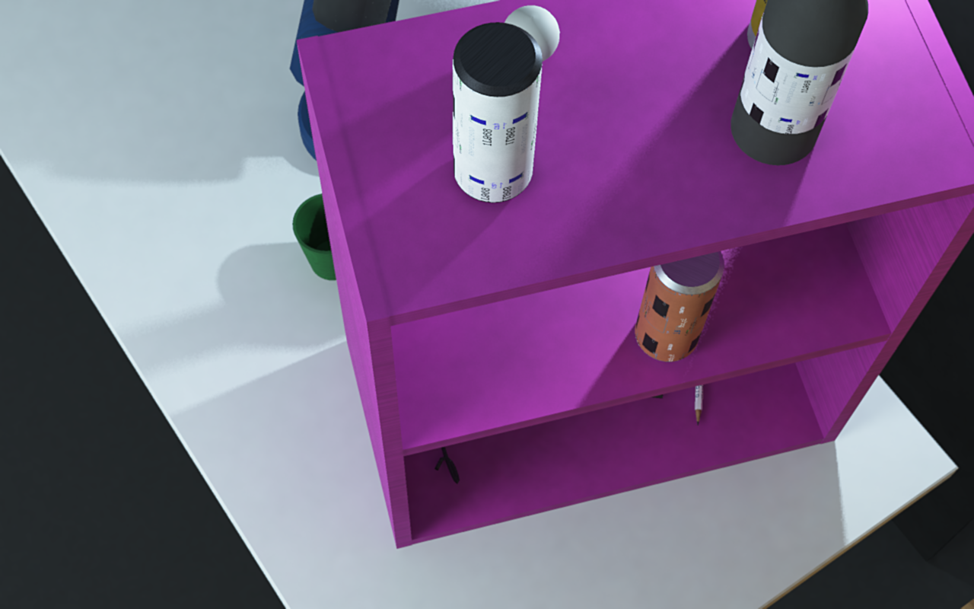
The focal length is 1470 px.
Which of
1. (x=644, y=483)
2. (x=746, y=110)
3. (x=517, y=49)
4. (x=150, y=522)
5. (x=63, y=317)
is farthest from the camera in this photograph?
(x=63, y=317)

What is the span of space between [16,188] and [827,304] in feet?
5.81

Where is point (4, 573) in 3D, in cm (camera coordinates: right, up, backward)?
(-75.4, -42.0, -229.0)

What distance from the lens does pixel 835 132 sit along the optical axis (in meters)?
1.01

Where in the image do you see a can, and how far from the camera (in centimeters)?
[677,305], 110.3 centimeters

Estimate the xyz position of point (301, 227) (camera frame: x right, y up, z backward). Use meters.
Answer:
(-0.188, 0.077, -1.484)

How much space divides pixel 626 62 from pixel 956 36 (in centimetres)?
69.5

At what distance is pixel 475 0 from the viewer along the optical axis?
5.517 ft

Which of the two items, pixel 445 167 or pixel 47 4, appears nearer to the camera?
pixel 445 167

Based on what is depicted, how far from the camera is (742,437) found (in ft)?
4.73

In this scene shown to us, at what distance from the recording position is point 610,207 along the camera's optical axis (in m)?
0.98

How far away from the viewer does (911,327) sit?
6.500ft

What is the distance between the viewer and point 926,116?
1.01 m

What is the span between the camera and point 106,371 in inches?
96.07

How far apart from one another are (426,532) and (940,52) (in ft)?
2.14

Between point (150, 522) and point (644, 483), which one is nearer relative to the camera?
point (644, 483)

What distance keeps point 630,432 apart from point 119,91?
67.8 centimetres

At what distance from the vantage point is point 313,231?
151.1 cm
